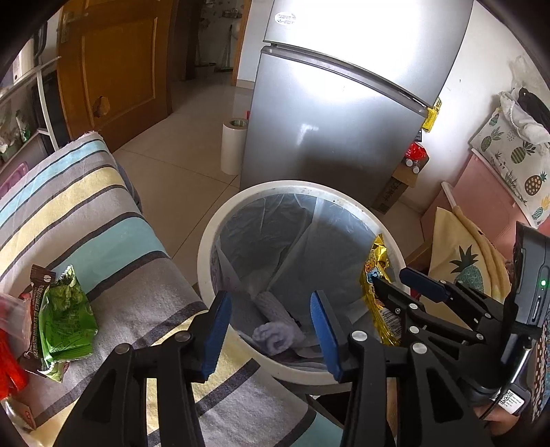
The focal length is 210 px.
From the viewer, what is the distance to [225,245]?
247mm

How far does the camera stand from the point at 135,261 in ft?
0.428

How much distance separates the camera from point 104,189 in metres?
0.160

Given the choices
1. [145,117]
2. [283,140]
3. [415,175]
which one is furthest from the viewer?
[145,117]

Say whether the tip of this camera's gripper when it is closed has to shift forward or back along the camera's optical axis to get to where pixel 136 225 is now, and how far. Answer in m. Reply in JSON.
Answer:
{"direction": "forward", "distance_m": 0.019}

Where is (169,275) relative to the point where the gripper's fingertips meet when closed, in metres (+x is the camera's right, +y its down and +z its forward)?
(-0.072, -0.010, 0.005)

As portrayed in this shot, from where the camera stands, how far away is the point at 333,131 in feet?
1.687

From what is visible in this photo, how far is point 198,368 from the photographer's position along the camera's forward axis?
6.3 centimetres

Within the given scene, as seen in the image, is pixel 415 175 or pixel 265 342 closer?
pixel 265 342

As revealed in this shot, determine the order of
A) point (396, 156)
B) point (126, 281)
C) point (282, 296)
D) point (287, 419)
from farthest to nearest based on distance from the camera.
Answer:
point (396, 156) → point (282, 296) → point (126, 281) → point (287, 419)

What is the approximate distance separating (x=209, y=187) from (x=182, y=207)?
0.527ft

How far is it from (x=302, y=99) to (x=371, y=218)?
1.354ft

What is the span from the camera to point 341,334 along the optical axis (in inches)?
3.09

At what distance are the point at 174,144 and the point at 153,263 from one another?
3.933 ft

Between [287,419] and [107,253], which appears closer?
[287,419]

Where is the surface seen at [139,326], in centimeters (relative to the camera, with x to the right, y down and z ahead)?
(-8.5, 5.4, 10.6)

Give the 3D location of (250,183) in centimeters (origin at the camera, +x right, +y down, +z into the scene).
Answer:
(-8.6, -21.8, 78.4)

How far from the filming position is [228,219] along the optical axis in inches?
9.02

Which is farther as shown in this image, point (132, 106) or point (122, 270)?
point (132, 106)

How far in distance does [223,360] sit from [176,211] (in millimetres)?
794

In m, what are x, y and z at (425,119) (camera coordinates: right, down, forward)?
(0.402, -0.321, 0.379)

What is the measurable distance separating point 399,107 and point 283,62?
32.1 centimetres

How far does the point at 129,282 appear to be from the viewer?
4.75 inches

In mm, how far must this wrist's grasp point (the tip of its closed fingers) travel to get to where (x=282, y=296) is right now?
265

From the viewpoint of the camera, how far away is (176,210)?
2.600 ft

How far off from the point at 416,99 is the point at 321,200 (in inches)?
17.25

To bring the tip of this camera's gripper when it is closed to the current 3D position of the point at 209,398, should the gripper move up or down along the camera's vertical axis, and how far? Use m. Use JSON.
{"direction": "down", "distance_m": 0.056}
